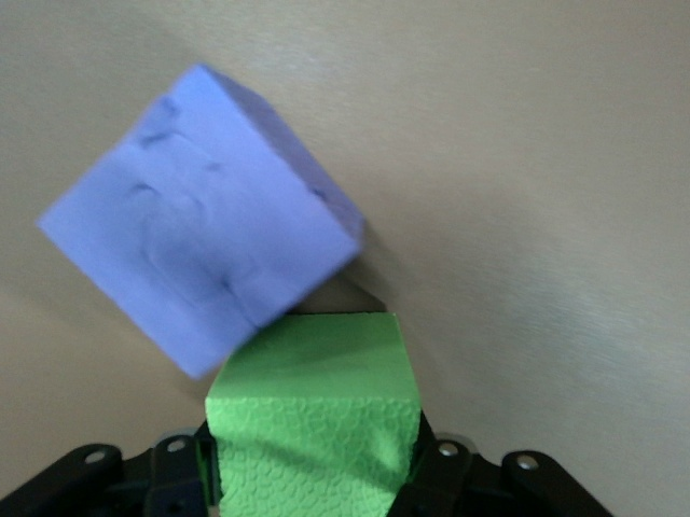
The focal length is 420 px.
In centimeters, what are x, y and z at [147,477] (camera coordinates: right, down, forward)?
(-5.1, 5.5, 10.5)

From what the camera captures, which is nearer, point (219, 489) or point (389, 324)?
point (219, 489)

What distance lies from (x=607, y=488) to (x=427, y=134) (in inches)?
7.27

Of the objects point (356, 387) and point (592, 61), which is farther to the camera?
point (592, 61)

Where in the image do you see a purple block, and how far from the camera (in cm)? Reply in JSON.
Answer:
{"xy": [199, 242], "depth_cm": 10.8}

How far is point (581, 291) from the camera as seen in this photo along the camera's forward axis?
0.563ft

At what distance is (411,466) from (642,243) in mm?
128

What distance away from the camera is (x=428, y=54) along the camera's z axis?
5.91 inches

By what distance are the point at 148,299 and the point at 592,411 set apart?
0.188 meters

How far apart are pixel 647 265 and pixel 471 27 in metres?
0.117

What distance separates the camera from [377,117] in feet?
0.512

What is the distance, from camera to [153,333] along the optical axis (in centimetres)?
11.4

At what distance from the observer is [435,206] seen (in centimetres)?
16.4

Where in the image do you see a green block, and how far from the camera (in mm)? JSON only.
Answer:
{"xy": [313, 415], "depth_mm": 115}

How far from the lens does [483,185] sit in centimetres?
16.2

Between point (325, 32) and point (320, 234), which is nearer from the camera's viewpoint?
point (320, 234)

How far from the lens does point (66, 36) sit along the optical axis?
0.495 ft

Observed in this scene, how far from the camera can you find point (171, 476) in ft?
0.311

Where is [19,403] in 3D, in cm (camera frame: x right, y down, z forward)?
(-15.0, 6.4, 19.0)
